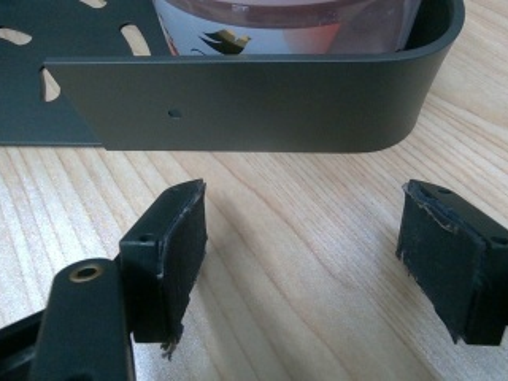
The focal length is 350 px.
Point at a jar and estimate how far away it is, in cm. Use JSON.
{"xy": [210, 27], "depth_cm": 9.3}
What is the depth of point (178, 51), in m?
0.112
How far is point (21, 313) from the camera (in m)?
0.101
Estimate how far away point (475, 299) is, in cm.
6.3
